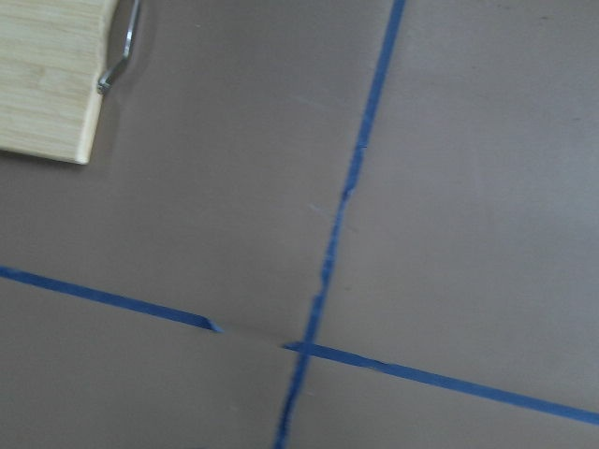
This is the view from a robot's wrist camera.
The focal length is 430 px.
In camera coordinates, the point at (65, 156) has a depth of 36.0 centimetres.
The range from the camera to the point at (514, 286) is 36.7 centimetres.
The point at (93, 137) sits 37.4 centimetres from the camera.
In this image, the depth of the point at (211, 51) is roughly 37.5 centimetres.
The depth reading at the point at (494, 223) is 36.8 centimetres.
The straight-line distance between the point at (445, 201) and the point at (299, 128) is 13.9 centimetres.
